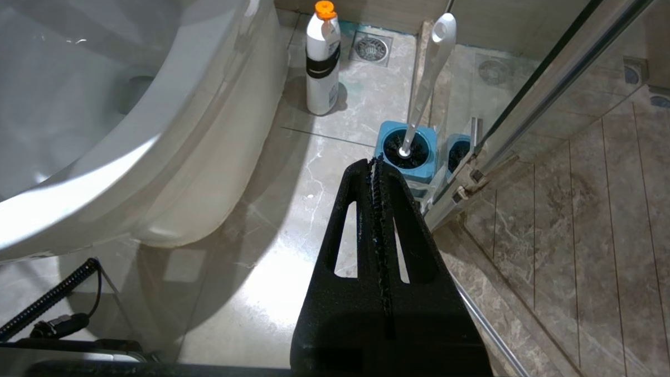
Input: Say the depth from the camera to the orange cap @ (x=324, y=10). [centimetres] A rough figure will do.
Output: Around 58 centimetres.
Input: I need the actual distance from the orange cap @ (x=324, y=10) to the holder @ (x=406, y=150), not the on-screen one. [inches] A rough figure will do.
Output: They're about 10 inches apart.
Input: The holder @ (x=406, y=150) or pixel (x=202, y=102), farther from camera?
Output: My answer is the holder @ (x=406, y=150).
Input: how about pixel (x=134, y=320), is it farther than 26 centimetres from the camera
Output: yes
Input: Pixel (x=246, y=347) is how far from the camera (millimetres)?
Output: About 614 millimetres from the camera.
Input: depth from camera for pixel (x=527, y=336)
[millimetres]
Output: It's roughly 593 millimetres from the lens.
